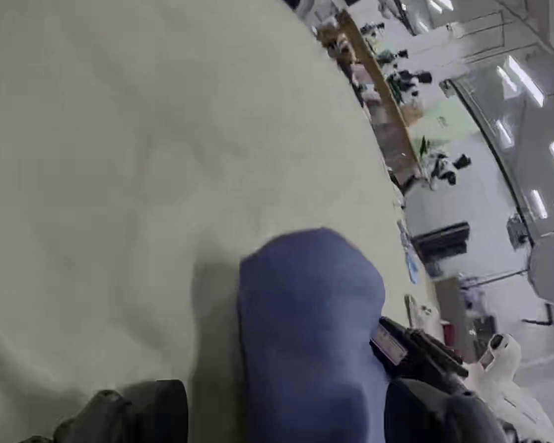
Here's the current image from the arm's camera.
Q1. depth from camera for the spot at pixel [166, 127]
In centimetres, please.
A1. Roughly 13.9 centimetres.

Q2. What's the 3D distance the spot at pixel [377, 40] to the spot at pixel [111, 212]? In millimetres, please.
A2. Best guess: 7551 millimetres.

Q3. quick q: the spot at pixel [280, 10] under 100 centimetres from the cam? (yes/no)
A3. yes

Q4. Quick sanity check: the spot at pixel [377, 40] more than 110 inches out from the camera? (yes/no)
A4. yes

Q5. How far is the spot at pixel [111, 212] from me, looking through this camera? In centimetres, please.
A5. Its depth is about 10.0 centimetres.

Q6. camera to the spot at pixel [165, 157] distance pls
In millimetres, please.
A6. Close to 132 millimetres.

